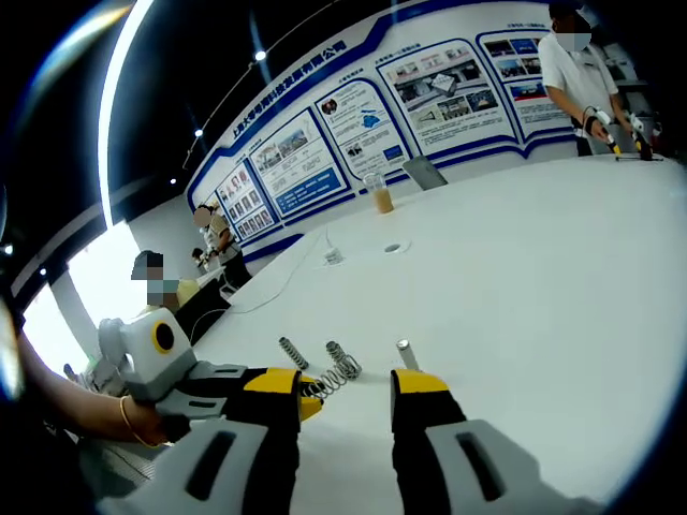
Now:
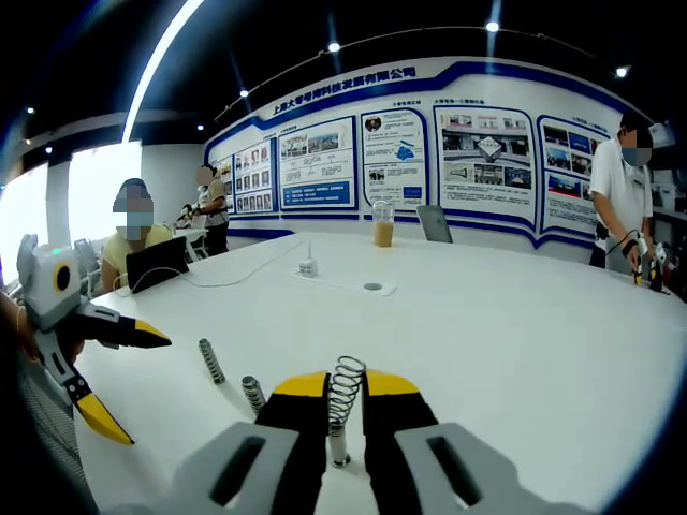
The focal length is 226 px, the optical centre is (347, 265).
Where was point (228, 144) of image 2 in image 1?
[205, 183]
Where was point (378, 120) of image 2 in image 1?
[332, 101]
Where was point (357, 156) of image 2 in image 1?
[329, 141]
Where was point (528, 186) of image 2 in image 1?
[494, 104]
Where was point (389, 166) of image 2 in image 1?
[361, 138]
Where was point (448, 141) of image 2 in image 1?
[404, 93]
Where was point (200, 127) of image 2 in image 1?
[172, 180]
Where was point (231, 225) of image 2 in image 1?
[244, 252]
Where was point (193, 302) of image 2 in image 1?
[251, 325]
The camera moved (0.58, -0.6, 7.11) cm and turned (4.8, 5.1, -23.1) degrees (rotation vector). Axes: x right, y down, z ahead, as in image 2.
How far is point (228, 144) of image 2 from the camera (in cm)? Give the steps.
Same point in image 1: (205, 183)
Lens distortion: too large to triangulate
Depth ≈ 322.1 cm
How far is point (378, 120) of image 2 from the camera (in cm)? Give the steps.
Same point in image 1: (332, 101)
Lens distortion: too large to triangulate
Depth ≈ 194.4 cm
